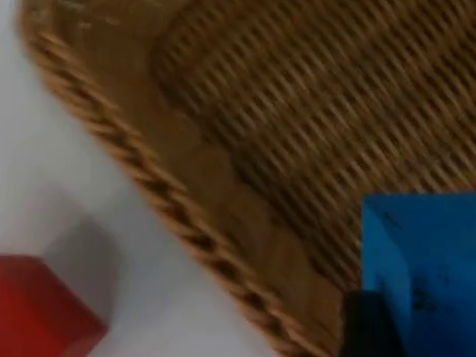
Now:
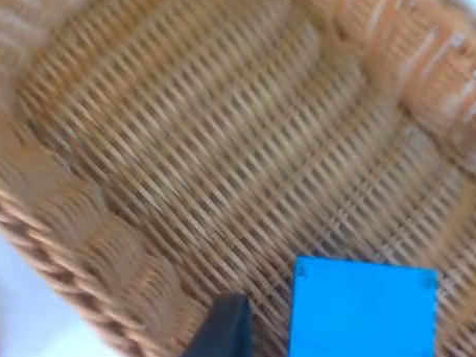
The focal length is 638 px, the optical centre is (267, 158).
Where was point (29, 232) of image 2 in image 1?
[170, 192]
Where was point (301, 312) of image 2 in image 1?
hidden
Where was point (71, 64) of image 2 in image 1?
[208, 27]
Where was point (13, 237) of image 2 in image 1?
[152, 197]
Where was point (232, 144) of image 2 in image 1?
[373, 115]
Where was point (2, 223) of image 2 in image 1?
[143, 182]
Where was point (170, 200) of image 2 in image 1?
[302, 171]
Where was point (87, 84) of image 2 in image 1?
[223, 48]
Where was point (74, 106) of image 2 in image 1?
[208, 71]
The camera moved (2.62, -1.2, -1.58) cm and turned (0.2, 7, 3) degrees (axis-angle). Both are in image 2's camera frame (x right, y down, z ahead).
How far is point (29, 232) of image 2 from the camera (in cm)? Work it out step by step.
In image 1: (170, 192)
Lens distortion: small
Without the rotation = (170, 192) rotated by (-0.2, -7, -3) degrees = (90, 202)
Disparity in x = 90 - 29 = 61 px
Pixels from centre = 90 - 267 = -177 px
Depth = (focal length * move right - pixels from centre * move ahead) / disparity = (638 * 2.62 - (-177) * (-1.58)) / 61 = (1671.56 - 279.66) / 61 = 1391.9 / 61 = 22.8 cm
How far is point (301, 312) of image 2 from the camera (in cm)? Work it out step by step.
In image 1: hidden, so can't triangulate
Depth ≈ 22.8 cm
